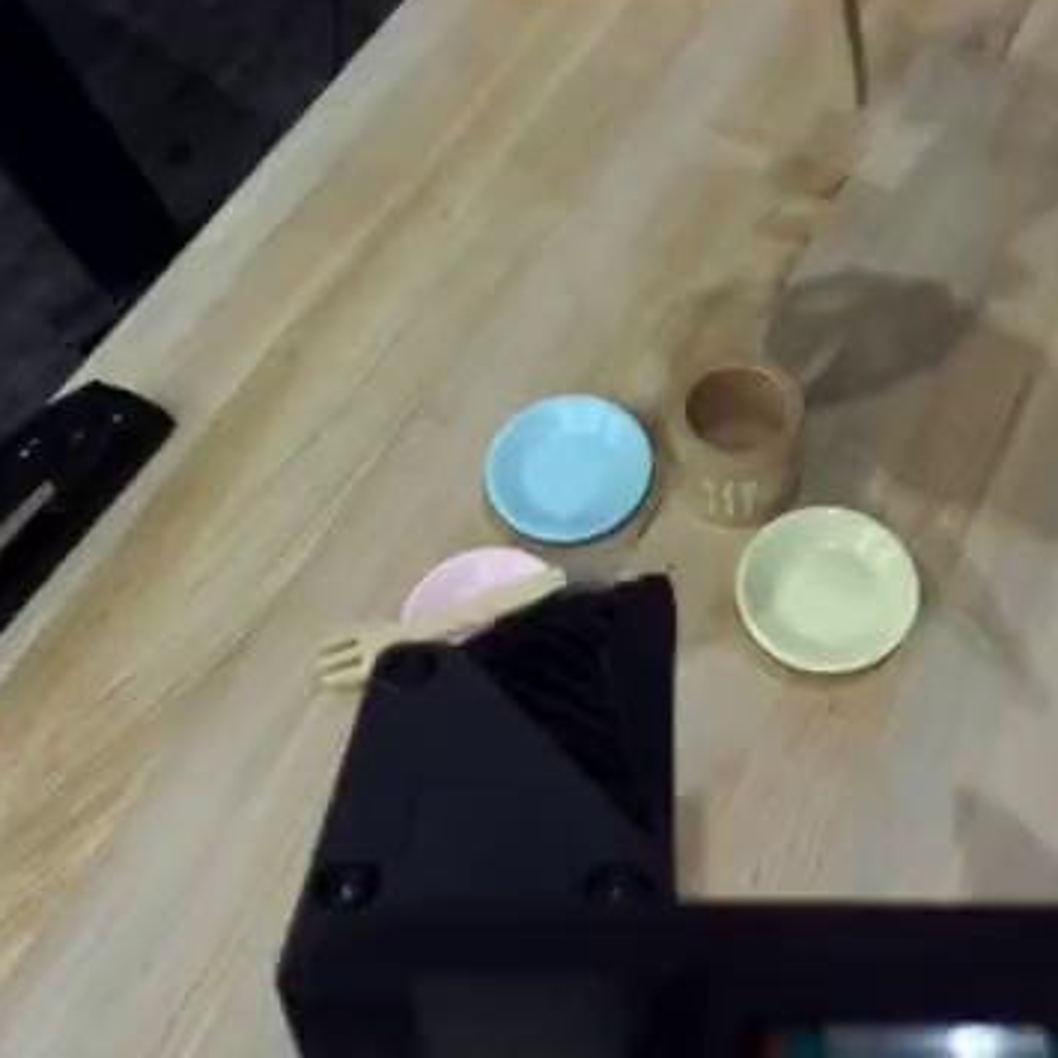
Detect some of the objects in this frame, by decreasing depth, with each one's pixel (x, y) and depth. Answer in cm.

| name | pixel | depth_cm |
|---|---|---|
| blue plate | [564, 469] | 52.1 |
| pink plate | [463, 576] | 49.3 |
| brown cup | [734, 427] | 49.0 |
| wooden fork | [344, 660] | 48.8 |
| pale yellow plate | [818, 588] | 48.6 |

